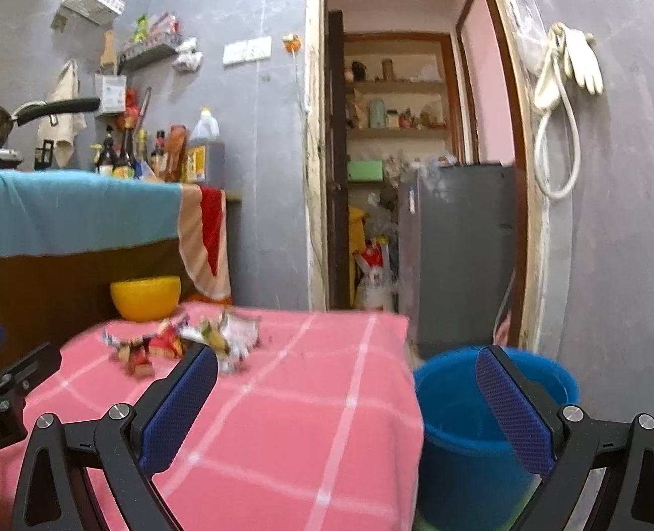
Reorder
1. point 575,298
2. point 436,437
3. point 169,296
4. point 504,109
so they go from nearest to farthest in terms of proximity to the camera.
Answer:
point 436,437, point 169,296, point 575,298, point 504,109

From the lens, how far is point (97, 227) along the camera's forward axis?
1.291 ft

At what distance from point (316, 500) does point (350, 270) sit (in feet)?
5.567

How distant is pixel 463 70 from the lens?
5.620ft

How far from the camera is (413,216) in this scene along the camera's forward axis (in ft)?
4.322

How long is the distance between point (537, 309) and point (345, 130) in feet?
4.561

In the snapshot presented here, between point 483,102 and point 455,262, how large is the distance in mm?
1109

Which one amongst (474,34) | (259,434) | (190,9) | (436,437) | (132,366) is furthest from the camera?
(474,34)

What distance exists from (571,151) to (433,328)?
0.917 m

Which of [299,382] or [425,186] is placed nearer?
[299,382]

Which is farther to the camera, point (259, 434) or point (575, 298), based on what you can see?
point (575, 298)

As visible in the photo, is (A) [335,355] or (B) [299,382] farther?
(A) [335,355]

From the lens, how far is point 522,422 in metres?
0.068

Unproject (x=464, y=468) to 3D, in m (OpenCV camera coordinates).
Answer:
(0.168, 0.258, 0.299)

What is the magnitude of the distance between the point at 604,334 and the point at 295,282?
948 mm

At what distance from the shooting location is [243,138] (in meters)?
0.899

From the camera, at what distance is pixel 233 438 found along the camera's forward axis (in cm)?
21.7

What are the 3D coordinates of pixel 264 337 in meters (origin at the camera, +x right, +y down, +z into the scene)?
(-0.094, 0.108, 0.446)

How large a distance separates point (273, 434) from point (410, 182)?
4.238 ft

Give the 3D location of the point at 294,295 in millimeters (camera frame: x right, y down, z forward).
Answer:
(-102, 92, 959)

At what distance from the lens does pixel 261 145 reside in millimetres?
896

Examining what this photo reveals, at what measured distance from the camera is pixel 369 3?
1714mm

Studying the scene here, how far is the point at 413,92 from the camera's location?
6.581 ft
